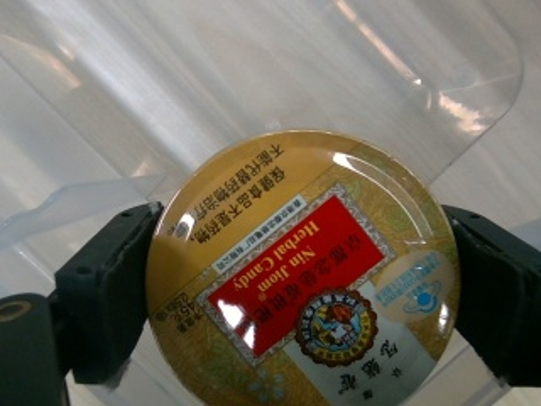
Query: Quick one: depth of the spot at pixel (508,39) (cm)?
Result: The camera is 17.0 cm from the spot at pixel (508,39).
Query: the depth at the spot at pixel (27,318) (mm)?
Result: Maybe 59 mm.
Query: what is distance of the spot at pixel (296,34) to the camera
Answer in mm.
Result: Somewhere near 169 mm.
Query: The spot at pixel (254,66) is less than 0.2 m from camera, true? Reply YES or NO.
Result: YES
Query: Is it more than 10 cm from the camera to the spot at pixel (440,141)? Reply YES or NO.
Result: YES
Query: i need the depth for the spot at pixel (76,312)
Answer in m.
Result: Roughly 0.063 m from the viewpoint.
